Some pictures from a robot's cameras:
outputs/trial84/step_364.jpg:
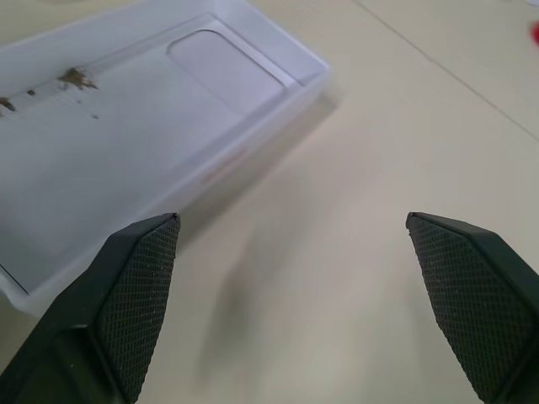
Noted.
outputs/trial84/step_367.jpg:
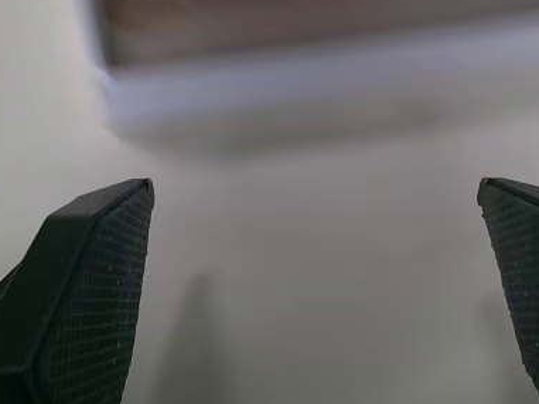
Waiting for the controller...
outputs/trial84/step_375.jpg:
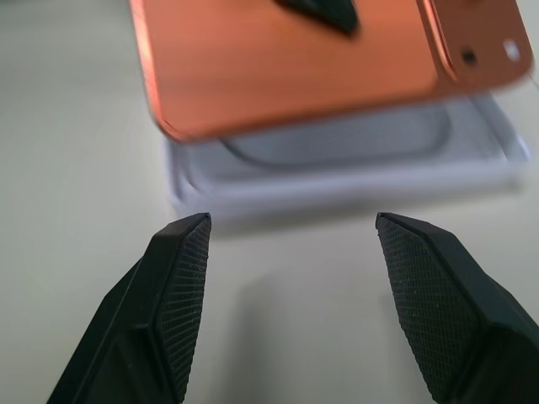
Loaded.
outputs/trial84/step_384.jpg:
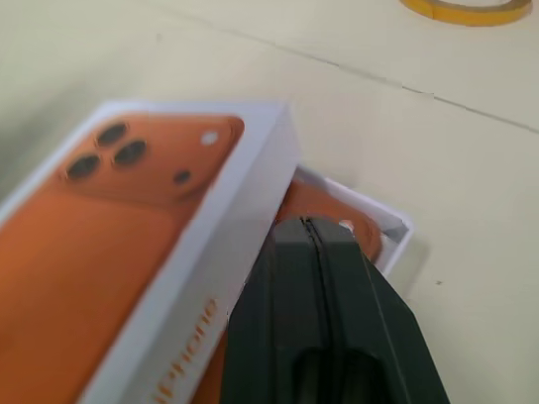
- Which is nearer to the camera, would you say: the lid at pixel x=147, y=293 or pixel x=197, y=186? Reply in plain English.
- It looks like the lid at pixel x=147, y=293 is nearer.
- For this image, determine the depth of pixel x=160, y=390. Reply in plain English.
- Maybe 3.9 inches.
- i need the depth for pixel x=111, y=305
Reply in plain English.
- Around 4.2 inches.
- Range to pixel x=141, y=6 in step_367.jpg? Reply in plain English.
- That's 5.9 inches.
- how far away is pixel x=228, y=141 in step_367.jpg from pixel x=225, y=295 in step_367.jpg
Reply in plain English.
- Just about 1.5 inches.
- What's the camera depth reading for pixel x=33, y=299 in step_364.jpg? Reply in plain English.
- Its depth is about 4.7 inches.
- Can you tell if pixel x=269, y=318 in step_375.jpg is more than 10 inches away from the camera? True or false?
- False
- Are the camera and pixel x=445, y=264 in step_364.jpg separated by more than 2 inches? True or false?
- True
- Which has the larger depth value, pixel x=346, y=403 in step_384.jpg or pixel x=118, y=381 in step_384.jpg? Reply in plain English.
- Probably pixel x=118, y=381 in step_384.jpg.
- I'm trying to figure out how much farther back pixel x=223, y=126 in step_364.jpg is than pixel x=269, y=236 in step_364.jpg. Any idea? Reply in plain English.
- About 1.1 inches.
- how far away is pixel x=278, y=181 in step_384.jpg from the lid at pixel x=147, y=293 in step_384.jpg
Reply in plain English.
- Approximately 2.4 inches.
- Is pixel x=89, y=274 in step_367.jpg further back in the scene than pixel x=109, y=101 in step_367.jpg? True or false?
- False
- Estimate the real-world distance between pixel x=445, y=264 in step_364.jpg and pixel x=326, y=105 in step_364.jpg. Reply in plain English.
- It's about 6.6 inches.
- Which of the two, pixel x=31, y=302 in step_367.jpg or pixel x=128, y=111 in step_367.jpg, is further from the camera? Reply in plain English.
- It would be pixel x=128, y=111 in step_367.jpg.
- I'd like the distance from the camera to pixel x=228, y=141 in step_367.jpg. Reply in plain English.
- Roughly 5.4 inches.
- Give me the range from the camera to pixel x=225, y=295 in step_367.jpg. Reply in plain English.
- 4.8 inches or so.
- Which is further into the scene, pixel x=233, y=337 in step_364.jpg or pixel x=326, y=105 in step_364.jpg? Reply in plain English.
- Pixel x=326, y=105 in step_364.jpg is the more distant one.
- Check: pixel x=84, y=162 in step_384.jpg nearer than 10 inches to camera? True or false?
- True
